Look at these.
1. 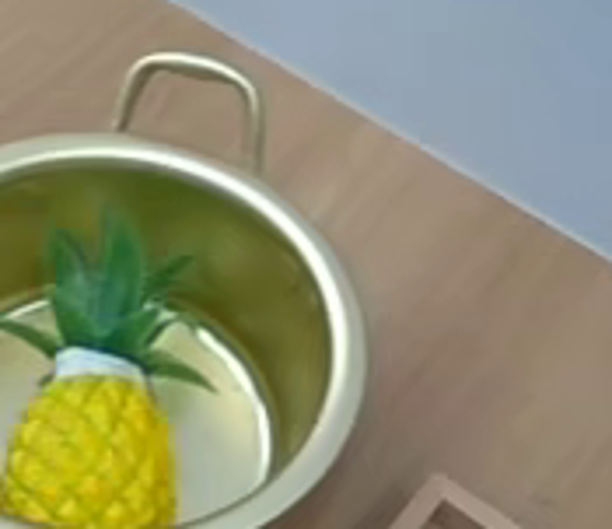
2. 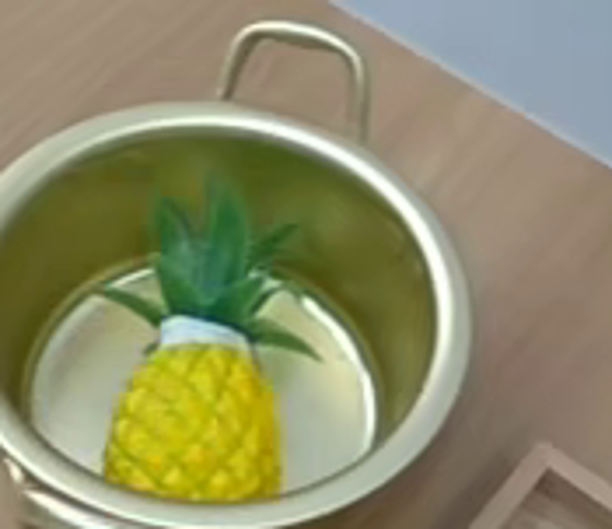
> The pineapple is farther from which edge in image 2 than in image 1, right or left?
left
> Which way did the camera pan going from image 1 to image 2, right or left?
left
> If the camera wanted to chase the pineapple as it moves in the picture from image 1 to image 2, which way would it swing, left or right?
right
